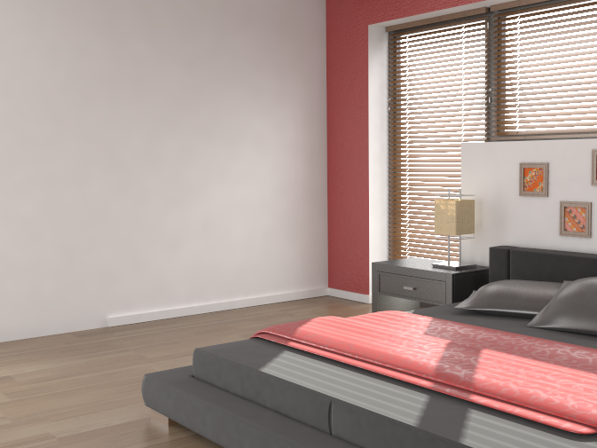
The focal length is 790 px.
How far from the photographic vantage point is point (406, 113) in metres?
5.85

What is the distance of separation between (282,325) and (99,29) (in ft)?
8.67

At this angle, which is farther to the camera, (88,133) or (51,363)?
(88,133)

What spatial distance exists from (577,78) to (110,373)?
125 inches

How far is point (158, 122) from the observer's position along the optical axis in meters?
5.42

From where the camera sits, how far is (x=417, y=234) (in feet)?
19.2

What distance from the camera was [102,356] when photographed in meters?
4.48

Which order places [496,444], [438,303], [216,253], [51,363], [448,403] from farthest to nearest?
1. [216,253]
2. [438,303]
3. [51,363]
4. [448,403]
5. [496,444]

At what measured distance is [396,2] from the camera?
18.4 ft

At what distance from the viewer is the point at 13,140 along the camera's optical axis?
4.84 metres

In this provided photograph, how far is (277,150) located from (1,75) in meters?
2.09

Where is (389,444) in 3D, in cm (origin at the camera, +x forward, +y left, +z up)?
(239, -28, -67)

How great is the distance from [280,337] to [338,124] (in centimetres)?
309

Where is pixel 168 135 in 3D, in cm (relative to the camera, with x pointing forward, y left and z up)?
(547, 90, 62)

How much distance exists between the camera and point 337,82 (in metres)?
6.18

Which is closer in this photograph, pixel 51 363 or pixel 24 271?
pixel 51 363

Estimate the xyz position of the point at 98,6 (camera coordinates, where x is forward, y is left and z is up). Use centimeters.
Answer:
(512, 129, 141)

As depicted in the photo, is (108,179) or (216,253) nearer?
(108,179)

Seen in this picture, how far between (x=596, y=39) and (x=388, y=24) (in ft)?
5.61

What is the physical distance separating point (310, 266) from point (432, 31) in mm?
2044

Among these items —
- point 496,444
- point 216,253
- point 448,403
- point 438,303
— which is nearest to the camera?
point 496,444

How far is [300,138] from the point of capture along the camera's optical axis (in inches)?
243

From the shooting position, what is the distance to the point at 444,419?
93.6 inches
